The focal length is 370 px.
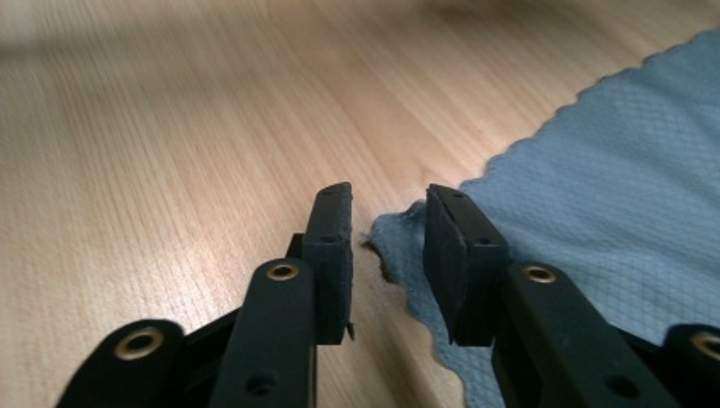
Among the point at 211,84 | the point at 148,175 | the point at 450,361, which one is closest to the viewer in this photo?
the point at 450,361

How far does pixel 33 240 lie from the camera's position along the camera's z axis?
0.112 metres

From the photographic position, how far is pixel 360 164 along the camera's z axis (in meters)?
0.128

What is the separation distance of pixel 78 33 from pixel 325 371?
173 millimetres

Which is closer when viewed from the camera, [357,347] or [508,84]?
[357,347]

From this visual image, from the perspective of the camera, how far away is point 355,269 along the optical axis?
0.110m

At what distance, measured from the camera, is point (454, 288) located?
7.5 cm

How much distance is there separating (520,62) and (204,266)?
0.475ft

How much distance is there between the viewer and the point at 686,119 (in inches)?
5.53

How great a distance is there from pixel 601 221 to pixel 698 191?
3.9cm

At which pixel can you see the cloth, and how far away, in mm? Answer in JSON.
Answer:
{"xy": [612, 170], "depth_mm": 129}

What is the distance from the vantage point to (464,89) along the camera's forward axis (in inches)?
5.74

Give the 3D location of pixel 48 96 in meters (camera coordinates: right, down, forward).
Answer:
(-0.119, -0.041, 0.140)

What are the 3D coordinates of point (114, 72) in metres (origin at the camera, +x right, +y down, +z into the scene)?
(-0.098, -0.053, 0.147)

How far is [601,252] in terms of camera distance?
0.367 ft

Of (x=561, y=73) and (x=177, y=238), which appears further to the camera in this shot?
(x=561, y=73)

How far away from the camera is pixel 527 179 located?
12.6 cm

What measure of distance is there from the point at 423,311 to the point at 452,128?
6.9 centimetres
